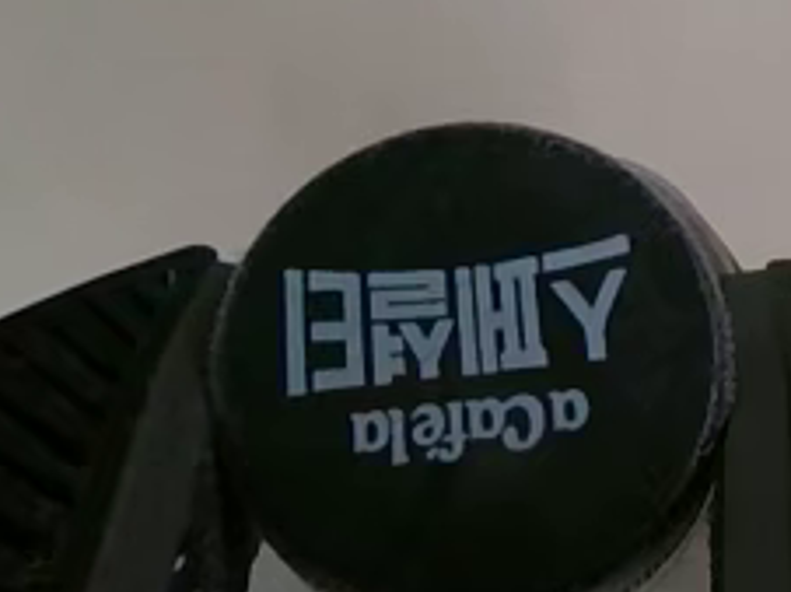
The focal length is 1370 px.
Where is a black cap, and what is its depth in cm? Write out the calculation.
Position in the image: (470, 352)
Edge pixels: (215, 381), (729, 381)
Span in pixels = 729 - 215 = 514 px
Actual span ≈ 3.9 cm
Depth = focal length × actual span / span in pixels = 1370 × 3.9 / 514 = 10.4 cm
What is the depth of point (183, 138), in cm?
32.6
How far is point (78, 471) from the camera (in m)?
0.094
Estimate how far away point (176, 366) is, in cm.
10.7
